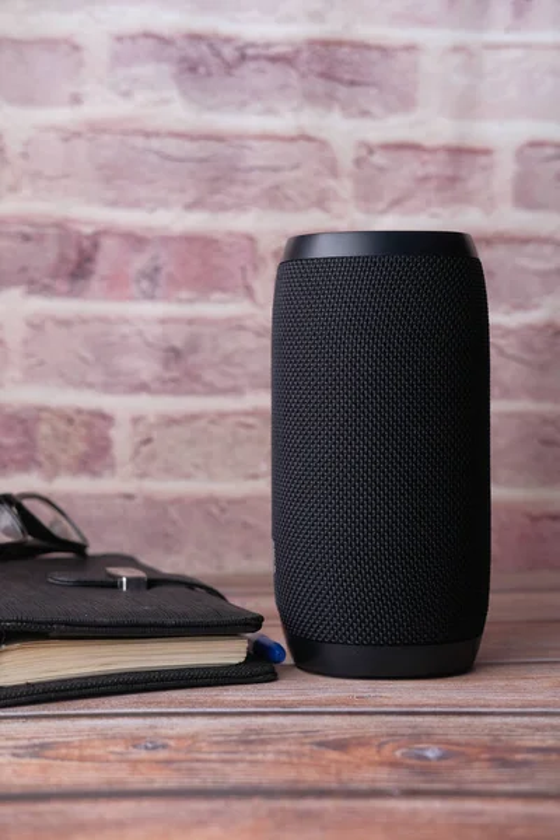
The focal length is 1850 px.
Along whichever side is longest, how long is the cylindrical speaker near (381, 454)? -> 157mm
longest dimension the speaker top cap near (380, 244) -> 66mm
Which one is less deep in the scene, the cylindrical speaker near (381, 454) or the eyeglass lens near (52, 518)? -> the cylindrical speaker
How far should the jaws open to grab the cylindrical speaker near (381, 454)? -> 75mm
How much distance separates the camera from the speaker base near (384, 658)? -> 663mm
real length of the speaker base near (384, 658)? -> 65mm
